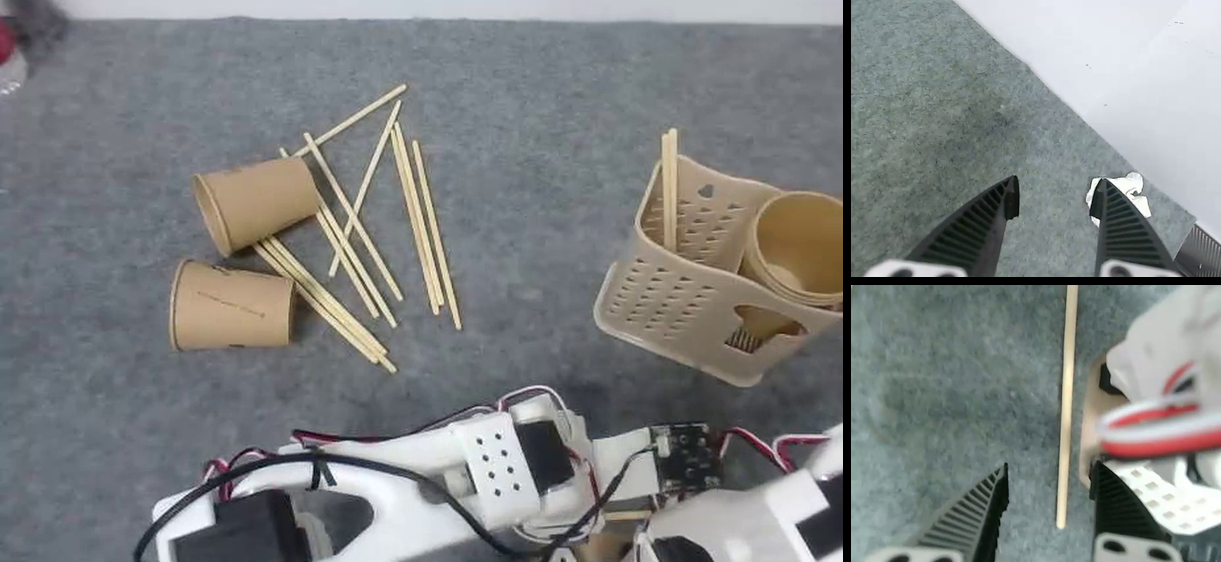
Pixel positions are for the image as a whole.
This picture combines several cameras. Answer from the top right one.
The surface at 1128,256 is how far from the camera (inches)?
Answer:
3.2 in
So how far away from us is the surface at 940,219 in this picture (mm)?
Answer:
258 mm
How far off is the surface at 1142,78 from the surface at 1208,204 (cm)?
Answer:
18.3 cm
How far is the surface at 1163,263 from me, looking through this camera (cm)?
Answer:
7.7 cm
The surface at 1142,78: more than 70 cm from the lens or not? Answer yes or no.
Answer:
no
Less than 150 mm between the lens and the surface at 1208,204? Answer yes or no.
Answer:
no
